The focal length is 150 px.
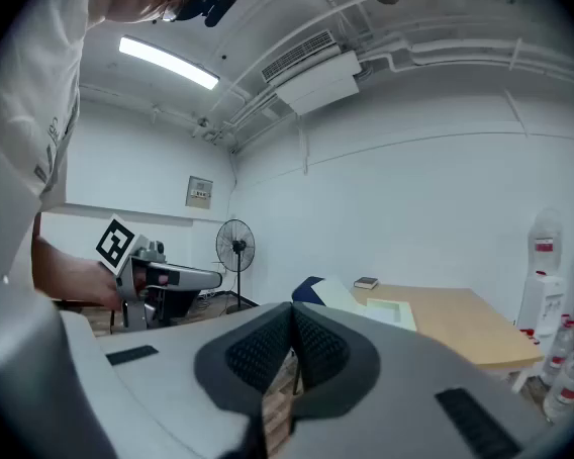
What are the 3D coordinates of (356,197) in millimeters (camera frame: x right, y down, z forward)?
(714, -332, 1474)

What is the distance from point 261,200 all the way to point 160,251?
228.8cm

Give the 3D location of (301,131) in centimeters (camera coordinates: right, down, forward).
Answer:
(19.4, -137.0, 192.5)

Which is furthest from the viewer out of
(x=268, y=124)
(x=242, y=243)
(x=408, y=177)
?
(x=268, y=124)

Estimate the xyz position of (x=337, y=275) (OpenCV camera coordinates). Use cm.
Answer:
(52.9, 49.1, 153.7)

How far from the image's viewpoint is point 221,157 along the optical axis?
2837mm

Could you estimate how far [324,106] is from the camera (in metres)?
1.82

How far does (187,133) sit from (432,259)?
3.90 metres

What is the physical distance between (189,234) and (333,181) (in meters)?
2.49

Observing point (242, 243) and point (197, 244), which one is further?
point (197, 244)

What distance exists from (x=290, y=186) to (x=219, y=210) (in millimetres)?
1561

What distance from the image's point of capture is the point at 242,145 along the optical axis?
9.167 feet

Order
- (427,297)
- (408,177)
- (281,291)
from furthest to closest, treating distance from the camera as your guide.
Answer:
(281,291) → (408,177) → (427,297)

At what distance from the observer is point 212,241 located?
2.74 m

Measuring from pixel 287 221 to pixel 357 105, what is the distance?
1.78 m

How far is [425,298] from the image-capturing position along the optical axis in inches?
30.00

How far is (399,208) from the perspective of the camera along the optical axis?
1.19 m

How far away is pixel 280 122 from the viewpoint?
2.25m

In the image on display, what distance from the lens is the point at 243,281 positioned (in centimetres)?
259.3

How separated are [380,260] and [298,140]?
191.8 centimetres

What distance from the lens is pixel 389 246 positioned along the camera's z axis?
4.028 feet

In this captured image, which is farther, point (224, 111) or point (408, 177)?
point (224, 111)

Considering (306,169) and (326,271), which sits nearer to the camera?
(326,271)
